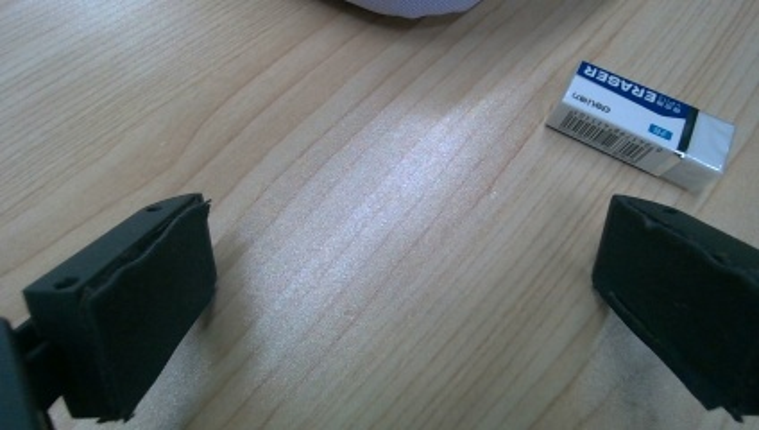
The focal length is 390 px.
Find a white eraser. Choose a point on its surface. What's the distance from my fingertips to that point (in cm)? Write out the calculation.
Where the fingertips would meet: pixel (414, 222), depth: about 11.2 cm
White eraser: pixel (641, 126), depth: about 10.1 cm
Ahead = object depth - fingertip depth = 10.1 - 11.2 = -1.1 cm
Right of the fingertips: about 5.8 cm
Down from the fingertips: about -2.5 cm
Straight-line distance = sqrt(ahead^2 + right^2 + down^2) = sqrt((-1.1)^2 + 5.8^2 + (-2.5)^2) = 6.4 cm
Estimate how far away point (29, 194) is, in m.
0.10
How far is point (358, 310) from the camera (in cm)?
9.3
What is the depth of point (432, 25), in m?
0.13
